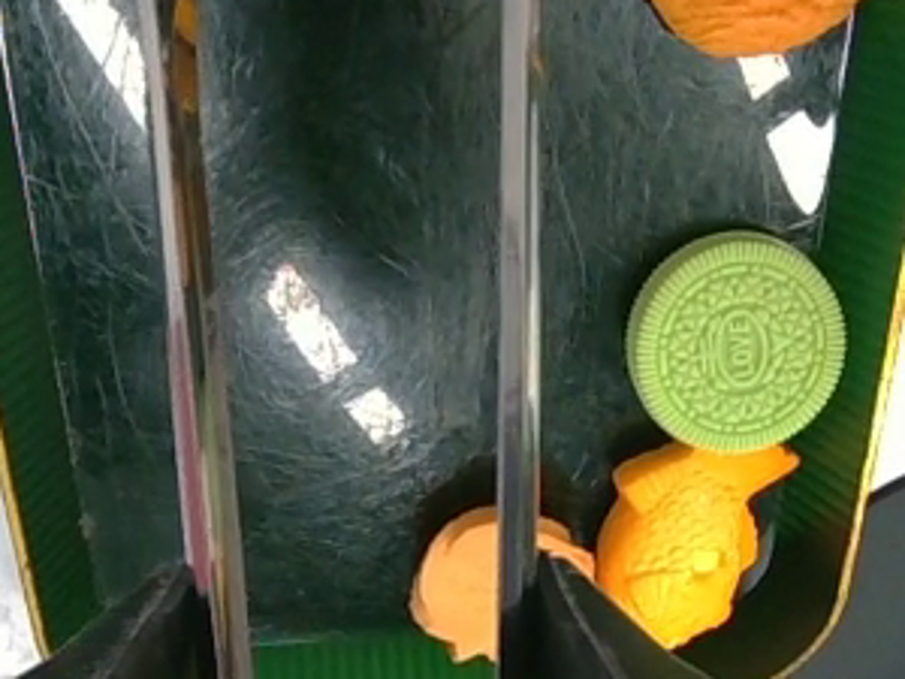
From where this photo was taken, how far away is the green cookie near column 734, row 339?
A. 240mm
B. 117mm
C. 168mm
A

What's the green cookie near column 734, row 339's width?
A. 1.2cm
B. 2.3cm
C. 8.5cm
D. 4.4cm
D

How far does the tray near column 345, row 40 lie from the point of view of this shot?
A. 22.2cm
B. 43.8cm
A

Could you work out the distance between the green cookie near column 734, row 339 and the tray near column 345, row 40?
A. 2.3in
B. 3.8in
B

